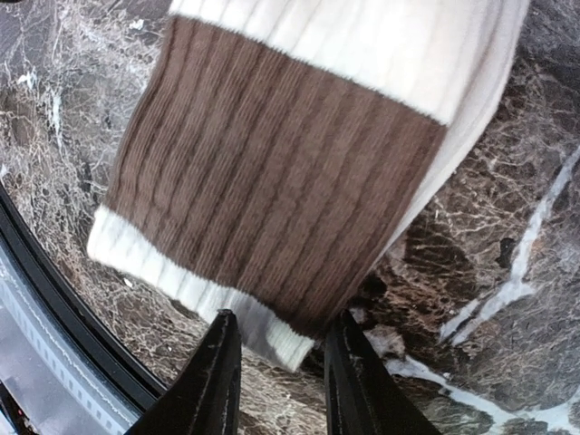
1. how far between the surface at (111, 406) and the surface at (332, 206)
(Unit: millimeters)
~192 mm
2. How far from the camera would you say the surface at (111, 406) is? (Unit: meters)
The depth is 0.155 m.
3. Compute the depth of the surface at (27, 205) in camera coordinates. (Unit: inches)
It's 5.8 in away.
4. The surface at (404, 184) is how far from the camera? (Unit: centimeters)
6.8 cm from the camera.
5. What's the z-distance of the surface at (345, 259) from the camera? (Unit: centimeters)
I'd estimate 7.6 cm.
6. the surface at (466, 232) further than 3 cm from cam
Yes.
